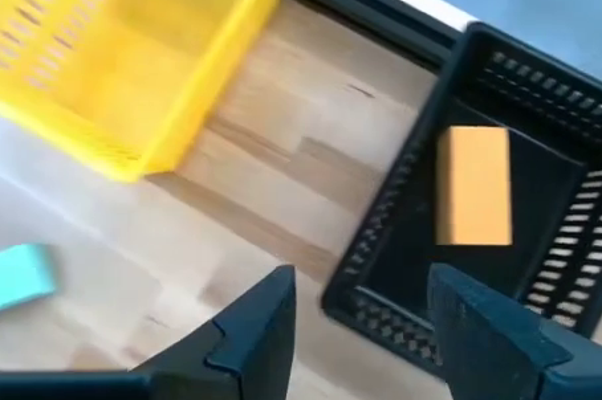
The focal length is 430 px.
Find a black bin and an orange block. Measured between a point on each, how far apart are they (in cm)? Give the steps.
Black bin: at (593, 142), depth: about 23.0 cm
Orange block: at (472, 163), depth: about 21.8 cm
Offset across the image: about 7.1 cm
Depth offset = 23.0 - 21.8 = 1.2 cm
Distance = sqrt(offset across the image^2 + depth offset^2) = sqrt(7.1^2 + 1.2^2) = 7.2 cm
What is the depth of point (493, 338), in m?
0.072
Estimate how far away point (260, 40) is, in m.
0.260
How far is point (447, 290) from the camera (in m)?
0.090
